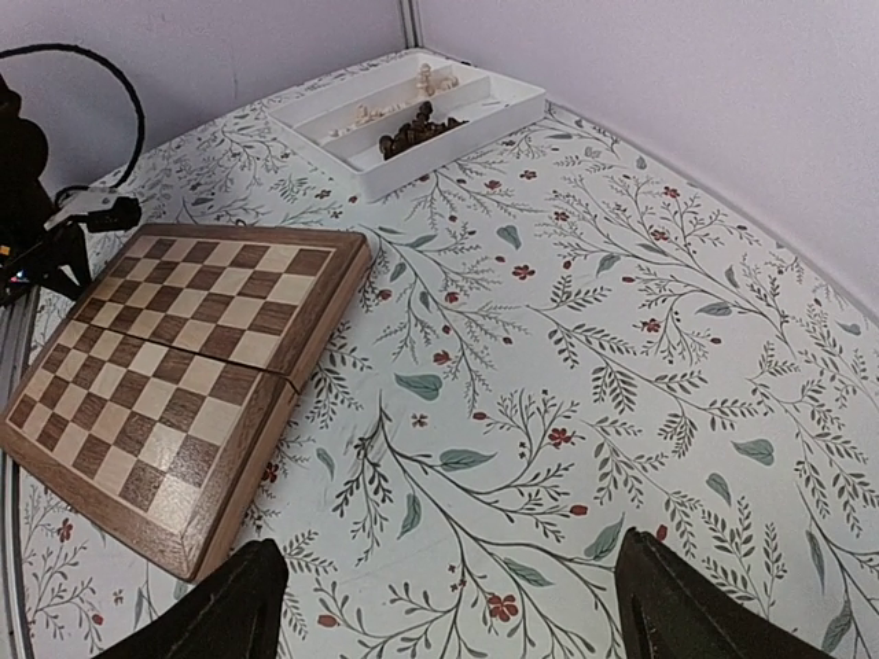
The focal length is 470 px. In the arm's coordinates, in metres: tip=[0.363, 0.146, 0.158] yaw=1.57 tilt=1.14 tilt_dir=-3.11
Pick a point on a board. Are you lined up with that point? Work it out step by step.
Board: pixel (147, 412)
Spot straight below the gripper: (473, 617)
Gap right in the image ≈ -0.220 m
Gap up in the image ≈ 0.118 m
Image right, in the arm's axes = (cos(yaw), sin(yaw)) = (cos(1.57), sin(1.57)) = (0.001, 1.000)
Image up, in the arm's axes = (-sin(yaw), cos(yaw)) = (-1.000, 0.001)
Move = gap right × image right + gap up × image up = -0.220 × (0.001, 1.000) + 0.118 × (-1.000, 0.001) = (-0.118, -0.220) m
Goal = tip + move = (0.363, 0.146) + (-0.118, -0.220) = (0.245, -0.074) m
Distance to move = √((-0.118)² + (-0.220)²) = 0.250 m
Lined up (within 0.02 m)? 0.250 ≥ 0.02, so no
